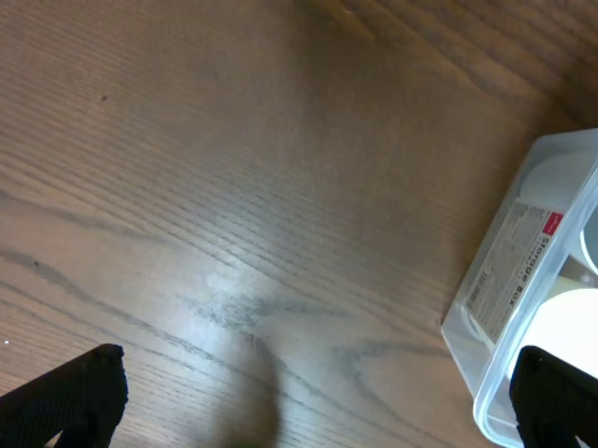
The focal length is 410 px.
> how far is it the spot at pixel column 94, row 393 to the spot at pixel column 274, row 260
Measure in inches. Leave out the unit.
8.3
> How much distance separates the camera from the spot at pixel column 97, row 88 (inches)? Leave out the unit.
10.6
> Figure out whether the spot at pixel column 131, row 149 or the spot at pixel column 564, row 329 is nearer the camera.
spot at pixel column 564, row 329
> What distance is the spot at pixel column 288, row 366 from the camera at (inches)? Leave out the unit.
12.3
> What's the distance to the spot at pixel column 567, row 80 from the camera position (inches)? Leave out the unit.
10.3
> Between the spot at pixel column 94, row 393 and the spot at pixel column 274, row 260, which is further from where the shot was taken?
spot at pixel column 274, row 260
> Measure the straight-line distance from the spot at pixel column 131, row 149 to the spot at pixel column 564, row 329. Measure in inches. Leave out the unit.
11.2
